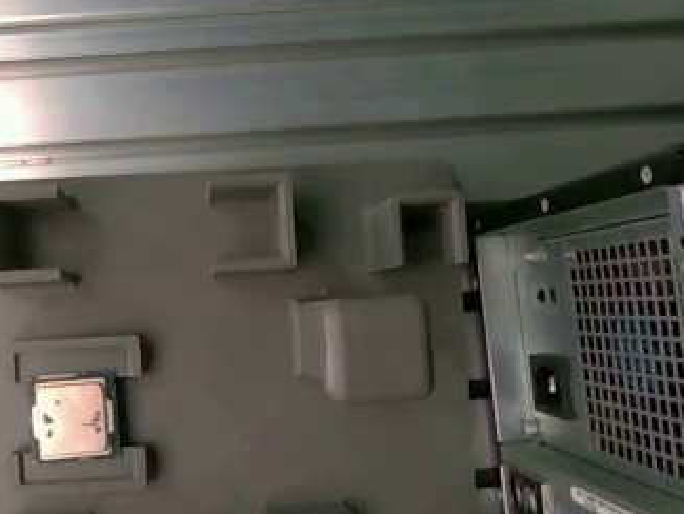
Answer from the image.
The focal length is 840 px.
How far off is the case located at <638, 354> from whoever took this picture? 11.3 inches
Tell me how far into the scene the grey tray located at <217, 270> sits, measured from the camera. 13.2 inches
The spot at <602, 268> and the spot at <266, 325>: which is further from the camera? the spot at <266, 325>
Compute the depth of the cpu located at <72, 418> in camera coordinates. 13.3 inches
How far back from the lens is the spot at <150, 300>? 14.1 inches
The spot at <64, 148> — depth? 14.3 inches
